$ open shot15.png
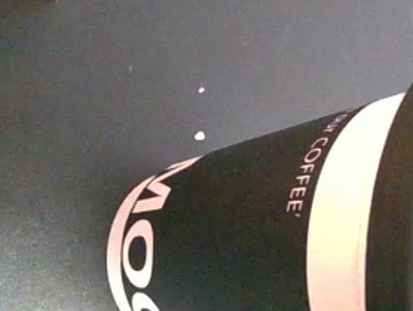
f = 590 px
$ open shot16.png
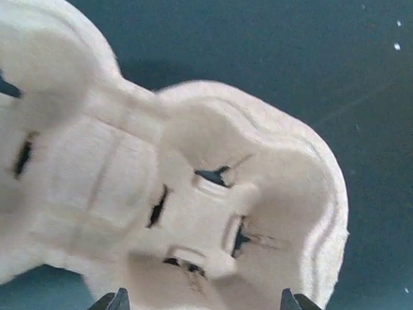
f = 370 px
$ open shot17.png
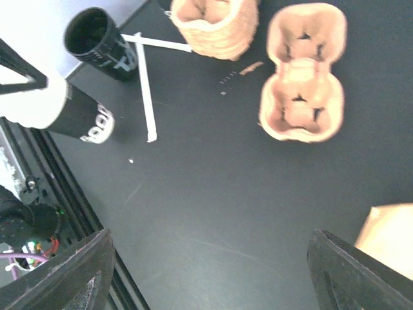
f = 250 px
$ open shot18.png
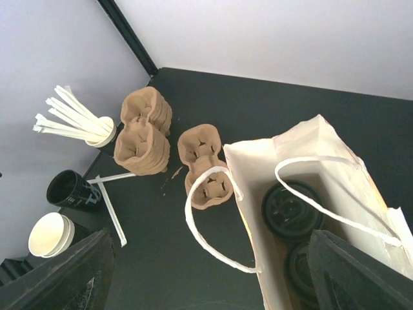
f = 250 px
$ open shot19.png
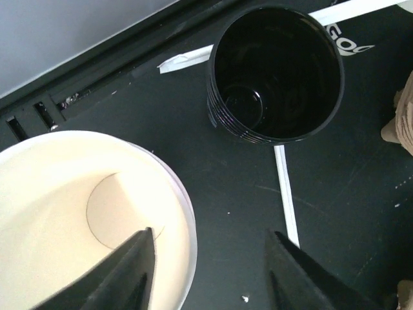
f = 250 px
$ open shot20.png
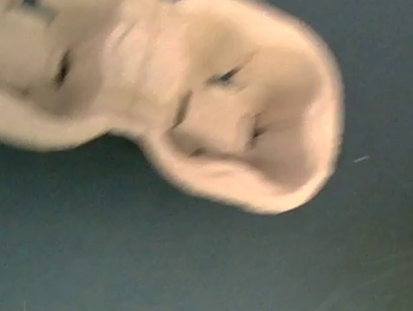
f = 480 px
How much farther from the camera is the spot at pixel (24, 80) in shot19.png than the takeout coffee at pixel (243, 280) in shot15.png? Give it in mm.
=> 132
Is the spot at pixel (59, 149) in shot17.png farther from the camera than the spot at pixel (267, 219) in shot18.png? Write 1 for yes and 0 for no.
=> 1
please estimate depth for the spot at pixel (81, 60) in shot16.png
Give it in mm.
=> 139
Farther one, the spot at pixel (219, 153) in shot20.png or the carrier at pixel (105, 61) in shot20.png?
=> spot at pixel (219, 153) in shot20.png
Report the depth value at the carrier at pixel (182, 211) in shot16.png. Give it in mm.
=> 182
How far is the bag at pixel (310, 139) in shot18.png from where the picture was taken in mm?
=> 305
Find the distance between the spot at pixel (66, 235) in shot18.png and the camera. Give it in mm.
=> 512
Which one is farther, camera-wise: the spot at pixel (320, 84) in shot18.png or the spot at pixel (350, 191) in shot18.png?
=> spot at pixel (320, 84) in shot18.png
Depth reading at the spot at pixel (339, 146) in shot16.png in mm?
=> 227
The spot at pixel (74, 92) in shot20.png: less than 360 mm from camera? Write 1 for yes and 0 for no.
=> 1
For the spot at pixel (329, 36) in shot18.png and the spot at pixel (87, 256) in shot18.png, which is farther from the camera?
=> spot at pixel (329, 36) in shot18.png
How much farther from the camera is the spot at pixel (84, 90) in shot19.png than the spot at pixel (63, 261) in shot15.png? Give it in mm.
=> 80
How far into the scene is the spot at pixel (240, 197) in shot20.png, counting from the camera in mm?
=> 223
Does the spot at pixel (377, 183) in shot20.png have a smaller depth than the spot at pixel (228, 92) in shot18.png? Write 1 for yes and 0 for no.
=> 1
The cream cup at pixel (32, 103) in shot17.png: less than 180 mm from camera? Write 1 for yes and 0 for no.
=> 0
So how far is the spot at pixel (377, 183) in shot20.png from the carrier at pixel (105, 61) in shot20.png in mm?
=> 201
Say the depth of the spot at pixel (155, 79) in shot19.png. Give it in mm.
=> 258
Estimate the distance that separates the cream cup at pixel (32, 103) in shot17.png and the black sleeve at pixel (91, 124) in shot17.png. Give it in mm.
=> 91
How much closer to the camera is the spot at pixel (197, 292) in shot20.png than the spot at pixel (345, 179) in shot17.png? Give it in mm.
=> 95
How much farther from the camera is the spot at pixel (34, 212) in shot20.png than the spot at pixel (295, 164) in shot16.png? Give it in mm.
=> 62
